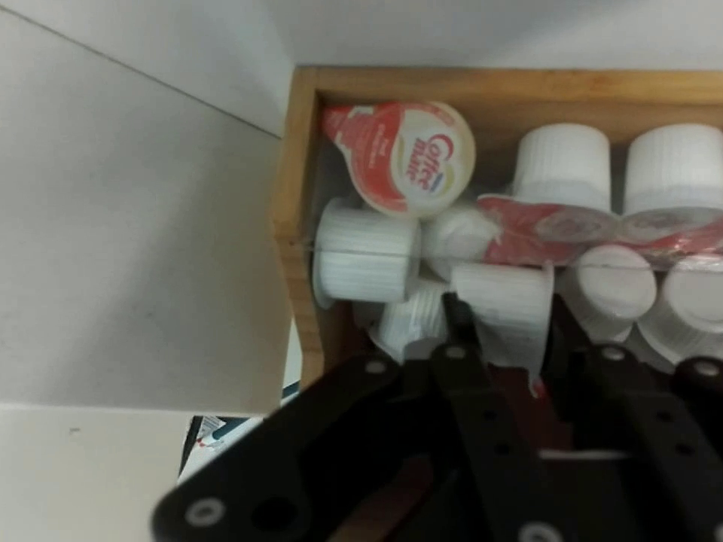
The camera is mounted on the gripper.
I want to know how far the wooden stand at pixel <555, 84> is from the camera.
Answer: ~139 millimetres.
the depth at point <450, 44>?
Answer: ~143 millimetres.
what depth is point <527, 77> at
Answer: ~141 millimetres.
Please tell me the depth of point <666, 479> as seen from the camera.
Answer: ~76 millimetres.
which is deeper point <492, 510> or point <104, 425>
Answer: Point <104, 425>.
